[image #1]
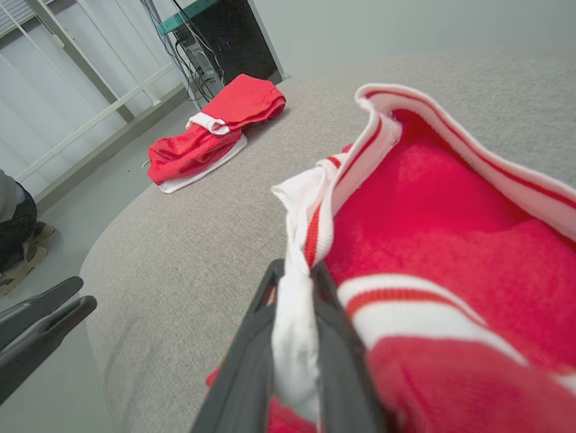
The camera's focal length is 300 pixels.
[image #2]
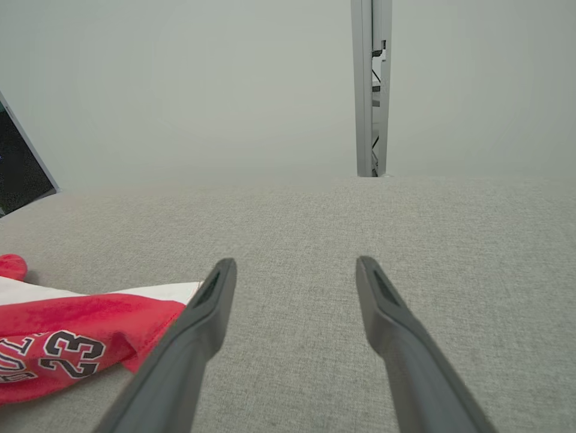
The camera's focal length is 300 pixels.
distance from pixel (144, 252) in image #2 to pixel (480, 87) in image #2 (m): 0.59
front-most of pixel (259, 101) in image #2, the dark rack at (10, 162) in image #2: pixel (259, 101) in image #2
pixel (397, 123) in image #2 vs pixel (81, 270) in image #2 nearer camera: pixel (81, 270) in image #2
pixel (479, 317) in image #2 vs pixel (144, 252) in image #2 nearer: pixel (479, 317) in image #2
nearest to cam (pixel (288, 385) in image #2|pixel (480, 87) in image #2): pixel (288, 385) in image #2
